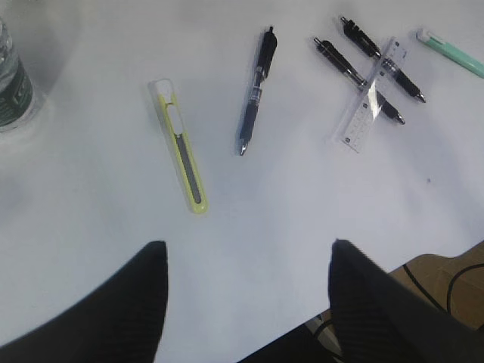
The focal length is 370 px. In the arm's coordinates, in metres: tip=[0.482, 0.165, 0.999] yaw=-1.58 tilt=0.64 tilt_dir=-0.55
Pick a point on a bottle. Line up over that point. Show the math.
Bottle: pixel (17, 102)
Going straight down, the gripper lands at: (155, 244)
Gap right in the picture ~ -0.106 m
Gap up in the picture ~ 0.100 m
Picture right, in the arm's axes = (cos(yaw), sin(yaw)) = (cos(-1.58), sin(-1.58)) = (-0.009, -1.000)
Picture up, in the arm's axes = (-sin(yaw), cos(yaw)) = (1.000, -0.009)
Move = gap right * picture right + gap up * picture up = -0.106 * (-0.009, -1.000) + 0.100 * (1.000, -0.009) = (0.101, 0.105) m
Target = tip + move = (0.482, 0.165) + (0.101, 0.105) = (0.583, 0.270) m
Length of the move = sqrt(0.101**2 + 0.105**2) = 0.146 m
Lined up before moving (within 0.02 m)? 0.146 >= 0.02, so no
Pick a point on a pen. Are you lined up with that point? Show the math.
Pen: pixel (269, 41)
Going straight down, the gripper lands at: (155, 244)
Gap right in the picture ~ 0.108 m
Gap up in the picture ~ 0.211 m
Picture right, in the arm's axes = (cos(yaw), sin(yaw)) = (cos(-1.58), sin(-1.58)) = (-0.009, -1.000)
Picture up, in the arm's axes = (-sin(yaw), cos(yaw)) = (1.000, -0.009)
Move = gap right * picture right + gap up * picture up = 0.108 * (-0.009, -1.000) + 0.211 * (1.000, -0.009) = (0.210, -0.110) m
Target = tip + move = (0.482, 0.165) + (0.210, -0.110) = (0.692, 0.055) m
Length of the move = sqrt(0.210**2 + (-0.110)**2) = 0.237 m
Lined up (within 0.02 m)? 0.237 >= 0.02, so no
